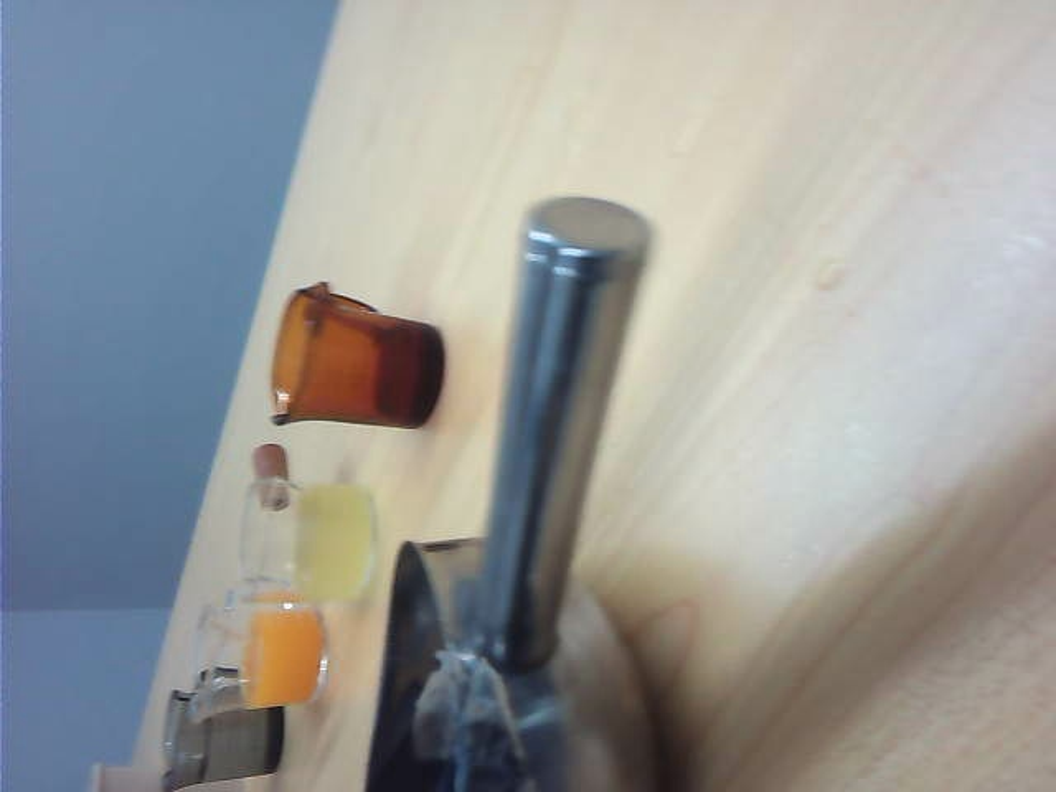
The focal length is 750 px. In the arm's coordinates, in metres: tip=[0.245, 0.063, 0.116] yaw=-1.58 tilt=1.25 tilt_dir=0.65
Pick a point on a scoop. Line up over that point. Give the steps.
Scoop: pixel (512, 693)
Going straight down, the gripper lands at: (915, 677)
Gap right in the picture ≈ -0.056 m
Gap up in the picture ≈ -0.007 m
Picture right, in the arm's axes = (cos(yaw), sin(yaw)) = (cos(-1.58), sin(-1.58)) = (-0.009, -1.000)
Picture up, in the arm's axes = (-sin(yaw), cos(yaw)) = (1.000, -0.009)
Move = gap right × picture right + gap up × picture up = -0.056 × (-0.009, -1.000) + (-0.007) × (1.000, -0.009) = (-0.006, 0.056) m
New position = tip + move = (0.245, 0.063) + (-0.006, 0.056) = (0.239, 0.119) m
Distance to move = √((-0.006)² + 0.056²) = 0.056 m
Lined up before the move (within 0.02 m)? 0.056 ≥ 0.02, so no
